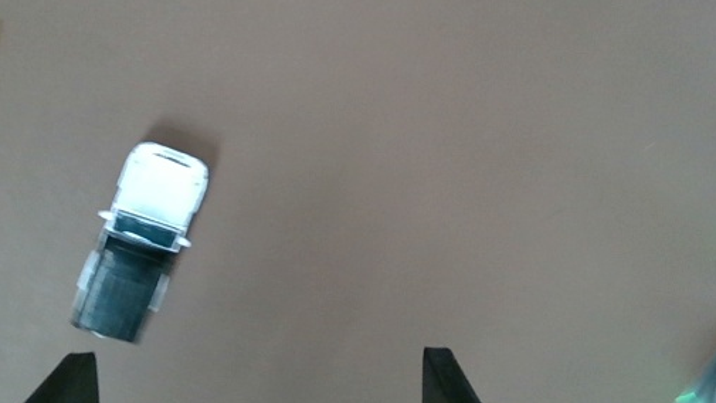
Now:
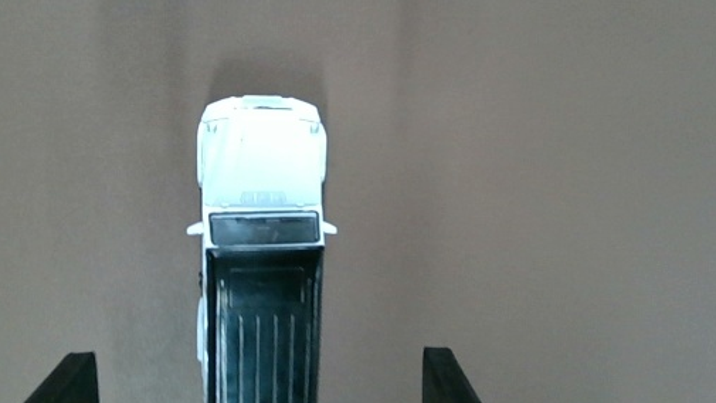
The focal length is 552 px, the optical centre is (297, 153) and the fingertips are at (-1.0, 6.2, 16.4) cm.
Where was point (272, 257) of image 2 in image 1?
[143, 248]
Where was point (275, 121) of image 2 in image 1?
[176, 170]
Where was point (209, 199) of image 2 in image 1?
[120, 200]
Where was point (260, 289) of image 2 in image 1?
[130, 264]
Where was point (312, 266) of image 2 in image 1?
[163, 261]
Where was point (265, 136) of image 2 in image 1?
[166, 177]
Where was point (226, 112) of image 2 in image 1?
[149, 154]
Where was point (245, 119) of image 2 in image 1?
[158, 163]
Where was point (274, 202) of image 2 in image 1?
[157, 216]
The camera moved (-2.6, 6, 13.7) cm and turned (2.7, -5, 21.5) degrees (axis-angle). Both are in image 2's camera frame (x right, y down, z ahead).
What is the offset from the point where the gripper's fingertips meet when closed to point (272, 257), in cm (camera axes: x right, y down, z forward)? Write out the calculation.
Same point in image 1: (143, 248)
Lens distortion: small
With the camera's turn undone = (143, 248) rotated by (-2.7, 5, -21.5) degrees = (241, 313)
Parallax in y = 313 − 257 = 56 px
Pixels from centre = 313 − 153 = 160 px
Depth = (focal length × move down − pixels from centre × move ahead) / parallax = (552 × 6 − 160 × 13.7) / 56 = (3312 − 2192) / 56 = 1120 / 56 = 20.0 cm
Right of the camera = (x − centre x) × depth / focal length = (272 − 297) × 20.0 / 552 = -0.9 cm
Down from the camera = (y − centre y) × depth / focal length = (257 − 153) × 20.0 / 552 = 3.8 cm
Offset = (right, down, depth) − fingertips = (-0.9, 3.8, 20.0) − (-1.0, 6.2, 16.4) = (0.1, -2.4, 3.6) cm
Between the fingers? no
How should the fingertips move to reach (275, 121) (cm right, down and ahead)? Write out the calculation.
Same point in image 1: (176, 170)
Lens distortion: small
With the camera's turn undone = (176, 170) rotated by (-2.7, 5, -21.5) degrees = (243, 229)
Parallax in y = 229 − 121 = 108 px
Pixels from centre = 229 − 153 = 76 px
Depth = (focal length × move down − pixels from centre × move ahead) / parallax = (552 × 6 − 76 × 13.7) / 108 = (3312 − 1041.2) / 108 = 2270.8 / 108 = 21.0 cm
Right of the camera = (x − centre x) × depth / focal length = (275 − 297) × 21.0 / 552 = -0.8 cm
Down from the camera = (y − centre y) × depth / focal length = (121 − 153) × 21.0 / 552 = -1.2 cm
Offset = (right, down, depth) − fingertips = (-0.8, -1.2, 21.0) − (-1.0, 6.2, 16.4) = (0.2, -7.4, 4.6) cm
Between the fingers? no
